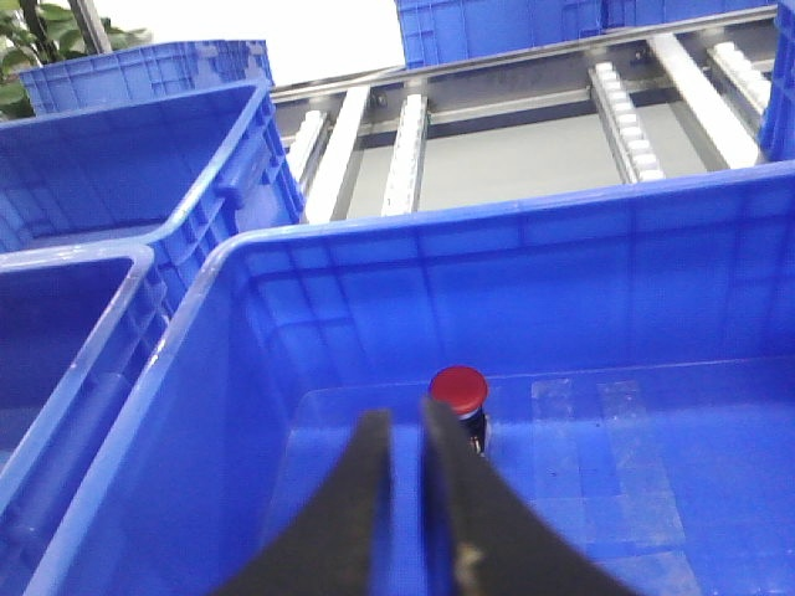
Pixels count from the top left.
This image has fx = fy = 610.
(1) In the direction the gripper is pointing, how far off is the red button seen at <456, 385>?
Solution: around 25.7 cm
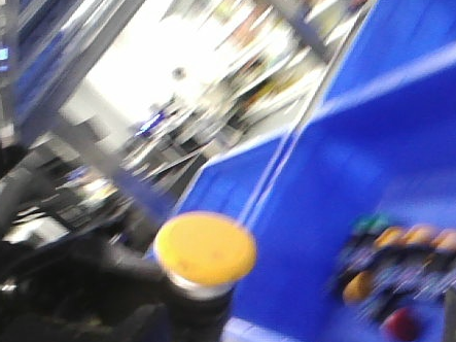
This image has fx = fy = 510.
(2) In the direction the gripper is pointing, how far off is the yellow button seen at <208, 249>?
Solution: around 7.5 cm
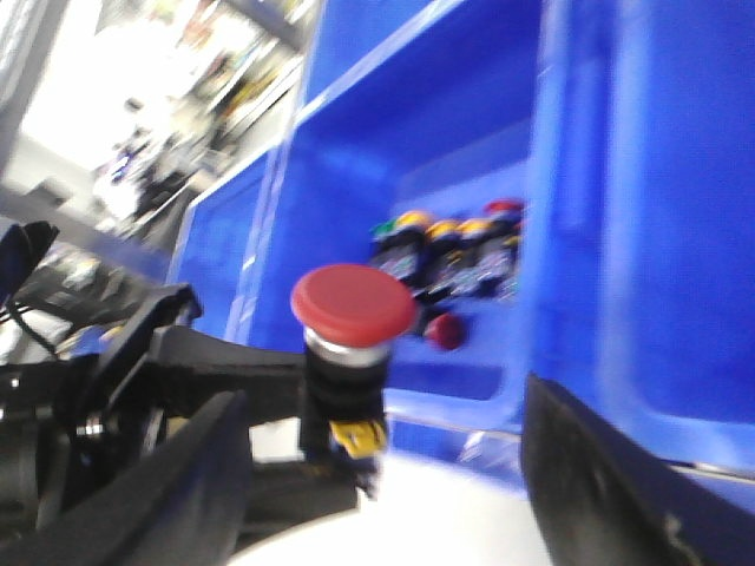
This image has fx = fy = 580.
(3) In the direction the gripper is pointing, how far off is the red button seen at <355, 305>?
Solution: around 5.8 cm
